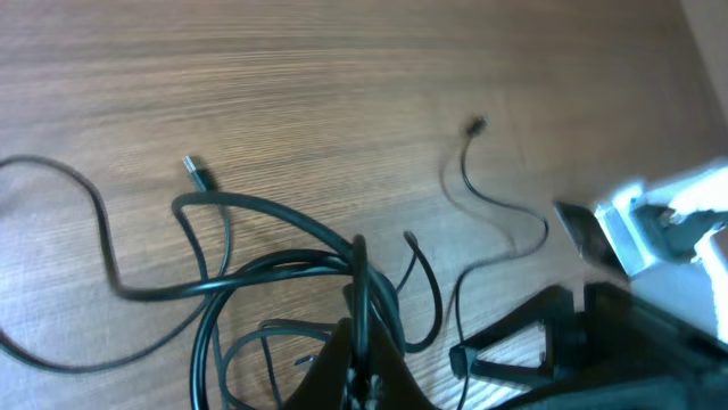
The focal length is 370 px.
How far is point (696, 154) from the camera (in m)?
0.548
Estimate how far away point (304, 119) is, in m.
0.314
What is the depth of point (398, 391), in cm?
5.9
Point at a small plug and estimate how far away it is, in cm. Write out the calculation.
Location: (200, 175)
Edge pixels: (191, 157), (208, 191)
Size in the image = √((208 - 191)² + (191 - 157)²) = 38 px
True size ≈ 2.8 cm
Depth = focal length · true size / size in the image = 370 · 2.8 / 38 = 27.3 cm
